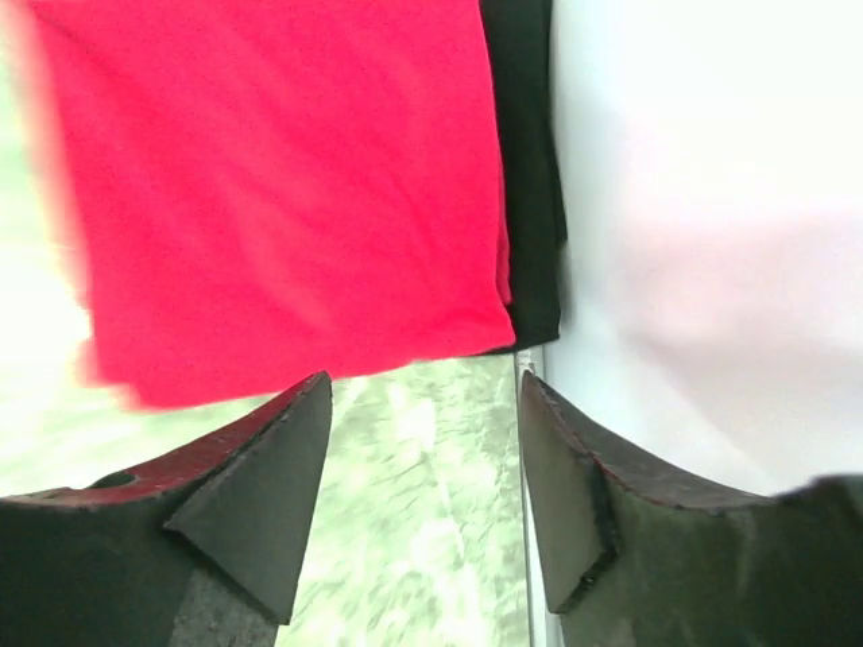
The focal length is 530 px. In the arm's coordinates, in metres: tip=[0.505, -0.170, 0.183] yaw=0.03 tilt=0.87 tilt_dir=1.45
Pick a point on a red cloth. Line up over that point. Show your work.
Red cloth: pixel (283, 165)
Going straight down, the gripper lands at: (390, 349)
Offset right in the picture ≈ -0.056 m
Offset up in the picture ≈ 0.098 m
Picture right, in the arm's axes = (cos(yaw), sin(yaw)) = (cos(0.03), sin(0.03)) = (1.000, 0.030)
Picture up, in the arm's axes = (-sin(yaw), cos(yaw)) = (-0.030, 1.000)
Move = offset right × picture right + offset up × picture up = -0.056 × (1.000, 0.030) + 0.098 × (-0.030, 1.000) = (-0.059, 0.096) m
Target = tip + move = (0.505, -0.170) + (-0.059, 0.096) = (0.446, -0.074) m
Distance to move = √((-0.059)² + 0.096²) = 0.113 m
Lined up already (within 0.02 m)? 0.113 ≥ 0.02, so no
